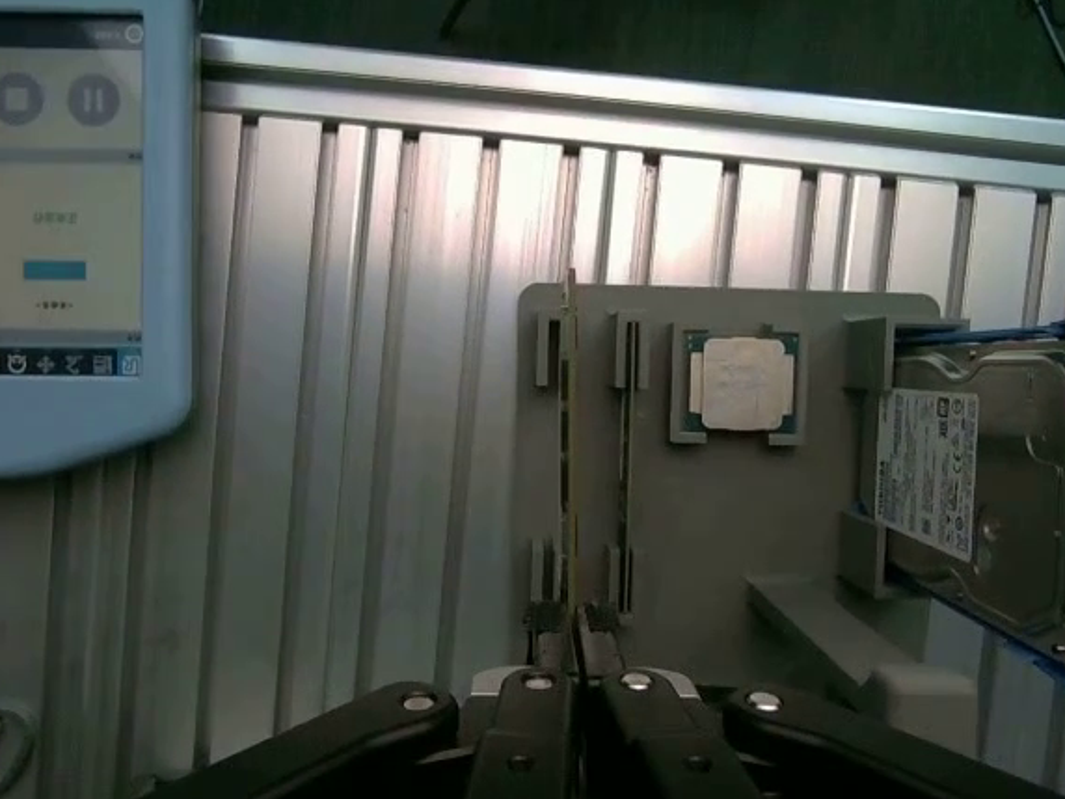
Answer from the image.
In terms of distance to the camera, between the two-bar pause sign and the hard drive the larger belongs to the two-bar pause sign.
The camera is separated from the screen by 33 cm.
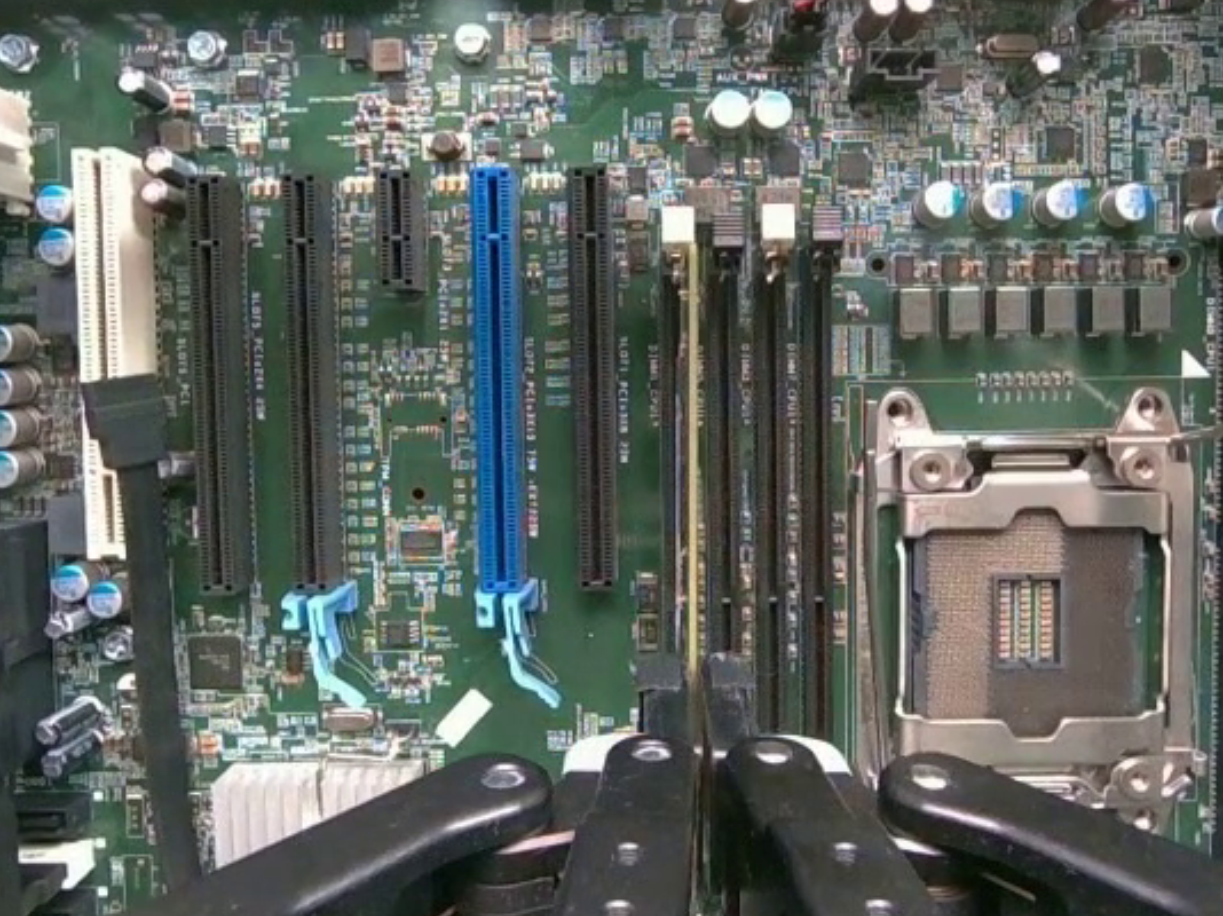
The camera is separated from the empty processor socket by 20 cm.
